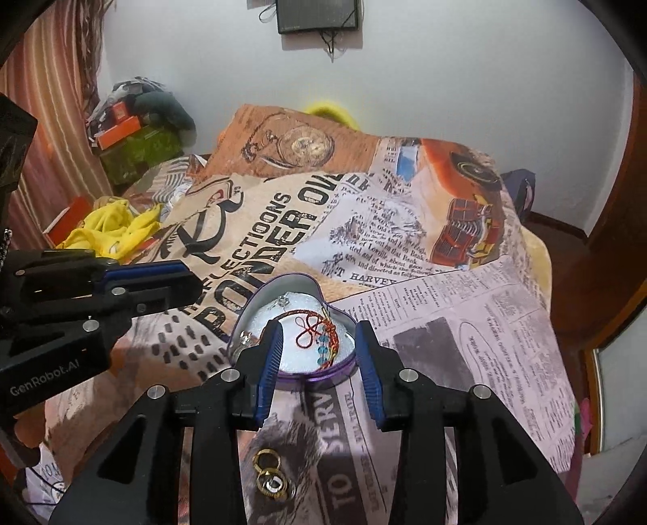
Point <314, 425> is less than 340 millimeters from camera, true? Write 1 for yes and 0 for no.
1
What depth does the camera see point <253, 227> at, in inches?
12
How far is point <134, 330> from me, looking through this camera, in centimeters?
18
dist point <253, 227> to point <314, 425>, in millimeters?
236
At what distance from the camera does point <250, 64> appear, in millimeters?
1005
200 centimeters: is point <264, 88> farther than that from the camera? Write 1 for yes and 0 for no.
0
